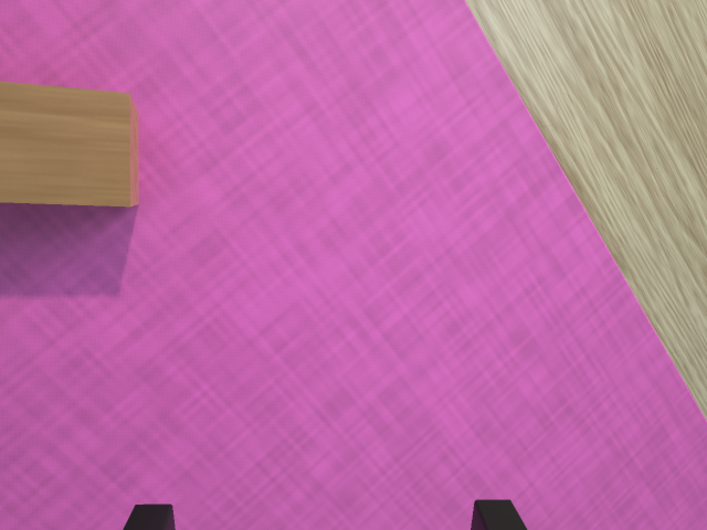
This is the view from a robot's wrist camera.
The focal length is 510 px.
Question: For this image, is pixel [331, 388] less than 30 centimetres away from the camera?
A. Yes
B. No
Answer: A. Yes

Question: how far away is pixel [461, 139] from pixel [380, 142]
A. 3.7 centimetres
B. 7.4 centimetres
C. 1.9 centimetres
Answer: A. 3.7 centimetres

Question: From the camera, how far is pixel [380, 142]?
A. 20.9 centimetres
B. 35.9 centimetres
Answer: A. 20.9 centimetres

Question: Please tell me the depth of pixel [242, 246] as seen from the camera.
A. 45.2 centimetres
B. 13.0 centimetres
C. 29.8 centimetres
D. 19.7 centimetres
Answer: D. 19.7 centimetres

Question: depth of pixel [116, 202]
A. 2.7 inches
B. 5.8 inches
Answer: B. 5.8 inches

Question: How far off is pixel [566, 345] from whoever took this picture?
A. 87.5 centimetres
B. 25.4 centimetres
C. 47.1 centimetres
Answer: B. 25.4 centimetres

